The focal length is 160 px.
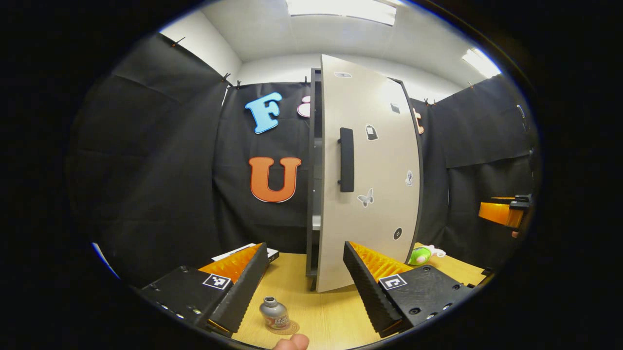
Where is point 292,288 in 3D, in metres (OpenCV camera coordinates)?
(-0.068, 0.489, 0.450)

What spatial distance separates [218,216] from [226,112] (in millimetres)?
779

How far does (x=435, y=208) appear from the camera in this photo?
852 mm

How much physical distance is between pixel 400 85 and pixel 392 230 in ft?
1.996

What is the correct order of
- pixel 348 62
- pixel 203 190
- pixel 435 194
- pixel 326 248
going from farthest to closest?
pixel 435 194 → pixel 203 190 → pixel 348 62 → pixel 326 248

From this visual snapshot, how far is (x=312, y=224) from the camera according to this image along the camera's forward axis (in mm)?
417

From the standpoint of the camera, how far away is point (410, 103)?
0.436 meters

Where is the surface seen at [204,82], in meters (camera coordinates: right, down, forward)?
(-0.691, -0.693, 0.650)

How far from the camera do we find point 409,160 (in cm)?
40.4

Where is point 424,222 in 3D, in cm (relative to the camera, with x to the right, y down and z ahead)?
(81.1, 37.4, 84.4)

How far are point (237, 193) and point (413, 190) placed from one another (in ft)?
2.835

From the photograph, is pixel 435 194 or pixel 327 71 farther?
pixel 435 194

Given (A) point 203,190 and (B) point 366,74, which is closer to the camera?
(B) point 366,74

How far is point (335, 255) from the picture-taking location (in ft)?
1.025

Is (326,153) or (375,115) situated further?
(375,115)

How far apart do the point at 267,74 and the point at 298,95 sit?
745 millimetres

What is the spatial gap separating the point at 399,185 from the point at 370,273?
1.210ft

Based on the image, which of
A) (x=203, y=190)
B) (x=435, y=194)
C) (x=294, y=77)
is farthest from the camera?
(x=294, y=77)

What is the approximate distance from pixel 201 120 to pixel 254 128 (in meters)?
0.357

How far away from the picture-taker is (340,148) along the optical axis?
1.068ft

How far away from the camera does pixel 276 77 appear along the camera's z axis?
1.238 meters

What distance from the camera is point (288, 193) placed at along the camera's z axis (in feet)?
2.768

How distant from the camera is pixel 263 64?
4.330 feet
